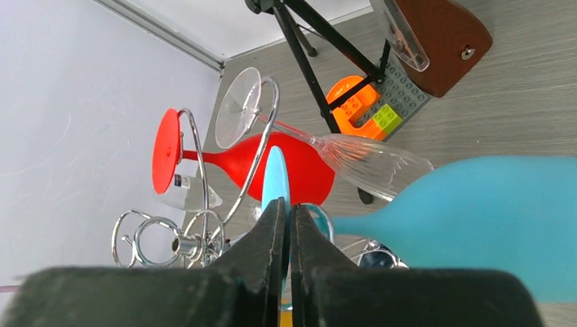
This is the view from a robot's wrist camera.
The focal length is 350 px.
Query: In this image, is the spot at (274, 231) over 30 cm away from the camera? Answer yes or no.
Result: no
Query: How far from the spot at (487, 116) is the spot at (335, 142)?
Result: 26 cm
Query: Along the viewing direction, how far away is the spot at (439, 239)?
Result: 16 cm
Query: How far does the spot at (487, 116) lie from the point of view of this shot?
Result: 46 cm
